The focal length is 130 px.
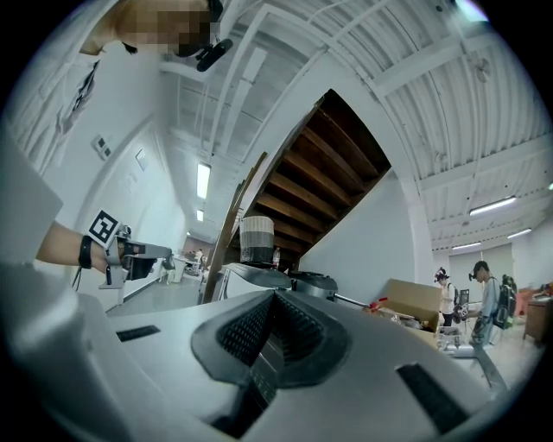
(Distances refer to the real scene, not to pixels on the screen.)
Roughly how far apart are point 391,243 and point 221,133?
2.311 m

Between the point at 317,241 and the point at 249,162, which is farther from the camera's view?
the point at 317,241

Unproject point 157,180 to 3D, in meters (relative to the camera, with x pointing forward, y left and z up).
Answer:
(1.487, 1.771, 0.628)

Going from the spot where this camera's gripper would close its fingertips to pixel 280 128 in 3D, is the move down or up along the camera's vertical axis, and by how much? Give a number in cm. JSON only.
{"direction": "up", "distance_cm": 100.6}

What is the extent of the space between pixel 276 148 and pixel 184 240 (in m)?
3.790

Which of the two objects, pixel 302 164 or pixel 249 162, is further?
pixel 249 162

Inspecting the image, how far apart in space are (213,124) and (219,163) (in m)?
0.970

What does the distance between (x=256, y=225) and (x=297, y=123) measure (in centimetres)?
104.3

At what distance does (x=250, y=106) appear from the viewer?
113.8 centimetres

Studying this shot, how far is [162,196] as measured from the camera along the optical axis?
1.817m

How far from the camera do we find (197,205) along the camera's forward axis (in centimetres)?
349.4

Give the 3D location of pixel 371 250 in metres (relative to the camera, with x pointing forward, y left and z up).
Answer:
(1.368, -1.162, -0.341)

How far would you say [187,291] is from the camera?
269.4cm

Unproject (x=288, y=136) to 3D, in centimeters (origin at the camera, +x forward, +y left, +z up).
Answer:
(112.6, -11.0, 83.7)

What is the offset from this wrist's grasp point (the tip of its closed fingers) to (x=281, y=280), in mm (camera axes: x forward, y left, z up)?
(874, -42, -400)

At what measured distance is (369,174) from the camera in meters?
1.471

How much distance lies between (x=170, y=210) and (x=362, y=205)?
3.682 metres

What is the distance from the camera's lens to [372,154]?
1.296 meters

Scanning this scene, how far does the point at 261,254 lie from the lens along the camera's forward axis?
1134 mm

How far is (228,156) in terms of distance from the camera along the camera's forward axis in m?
1.569

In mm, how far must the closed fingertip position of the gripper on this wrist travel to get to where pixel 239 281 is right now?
895

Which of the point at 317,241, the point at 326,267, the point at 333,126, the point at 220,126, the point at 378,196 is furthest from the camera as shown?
the point at 317,241

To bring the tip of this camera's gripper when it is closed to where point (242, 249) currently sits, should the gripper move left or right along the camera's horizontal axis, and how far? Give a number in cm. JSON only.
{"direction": "left", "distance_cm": 32.1}

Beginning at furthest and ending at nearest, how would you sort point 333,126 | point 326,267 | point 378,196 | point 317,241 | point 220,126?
point 317,241 > point 326,267 > point 378,196 > point 220,126 > point 333,126

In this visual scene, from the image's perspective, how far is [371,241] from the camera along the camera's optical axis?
55.09 inches

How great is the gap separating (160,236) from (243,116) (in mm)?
2782
